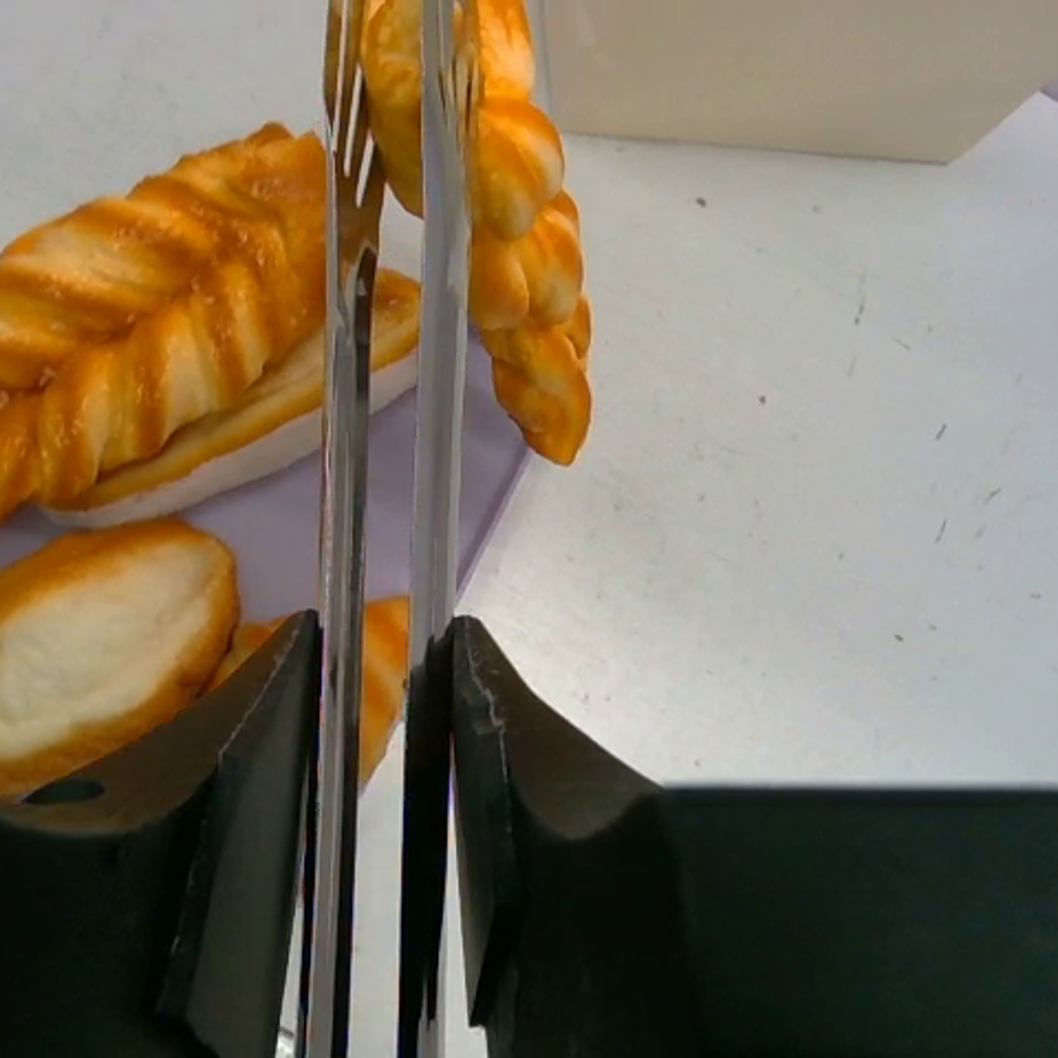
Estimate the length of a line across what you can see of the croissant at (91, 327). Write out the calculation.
True span ≈ 9.9 cm
Endpoints: (35, 228), (160, 449)
Apparent span = √((160 - 35)² + (449 - 228)²) = 254 px
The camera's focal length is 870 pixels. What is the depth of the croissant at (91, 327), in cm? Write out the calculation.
Distance from the camera = focal length · true span / apparent span = 870 · 9.9 / 254 = 33.9 cm
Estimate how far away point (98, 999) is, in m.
0.055
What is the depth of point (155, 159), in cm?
45.0
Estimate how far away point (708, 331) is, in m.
0.479
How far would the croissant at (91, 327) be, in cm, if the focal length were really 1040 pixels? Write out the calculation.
Distance from the camera = focal length · true span / apparent span = 1040 · 9.9 / 254 = 40.5 cm
